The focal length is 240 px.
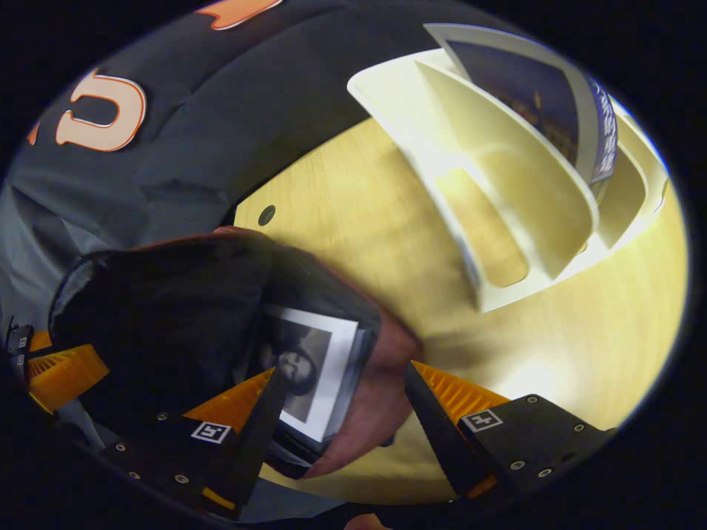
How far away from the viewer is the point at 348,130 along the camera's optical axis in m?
0.46

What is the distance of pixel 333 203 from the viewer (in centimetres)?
38.2

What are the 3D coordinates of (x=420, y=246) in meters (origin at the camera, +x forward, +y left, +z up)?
(0.273, -0.079, 0.025)

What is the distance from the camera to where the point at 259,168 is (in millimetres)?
486

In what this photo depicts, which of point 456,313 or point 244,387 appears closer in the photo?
point 244,387

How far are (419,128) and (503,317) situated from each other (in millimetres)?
248

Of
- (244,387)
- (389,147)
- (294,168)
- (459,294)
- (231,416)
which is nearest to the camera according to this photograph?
(231,416)

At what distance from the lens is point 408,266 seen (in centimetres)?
27.1

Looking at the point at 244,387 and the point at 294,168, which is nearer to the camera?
the point at 244,387

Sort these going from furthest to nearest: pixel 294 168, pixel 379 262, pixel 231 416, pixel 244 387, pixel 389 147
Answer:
pixel 294 168, pixel 389 147, pixel 379 262, pixel 244 387, pixel 231 416

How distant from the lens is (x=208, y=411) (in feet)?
0.24

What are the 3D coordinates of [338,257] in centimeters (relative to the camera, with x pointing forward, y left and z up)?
(33.1, 2.1, 1.2)

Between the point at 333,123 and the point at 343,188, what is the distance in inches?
7.45

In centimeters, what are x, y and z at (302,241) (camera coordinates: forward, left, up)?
(38.4, 8.4, 4.4)

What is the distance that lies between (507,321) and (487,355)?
41mm

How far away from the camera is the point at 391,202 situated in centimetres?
32.1

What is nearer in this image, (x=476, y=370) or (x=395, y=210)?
(x=476, y=370)

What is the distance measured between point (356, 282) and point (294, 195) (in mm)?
268

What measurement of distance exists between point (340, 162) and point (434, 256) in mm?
292

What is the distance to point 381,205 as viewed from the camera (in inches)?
12.92

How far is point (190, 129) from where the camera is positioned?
0.30 meters

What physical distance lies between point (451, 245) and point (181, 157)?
53.1 centimetres

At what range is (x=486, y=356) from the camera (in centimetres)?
18.7
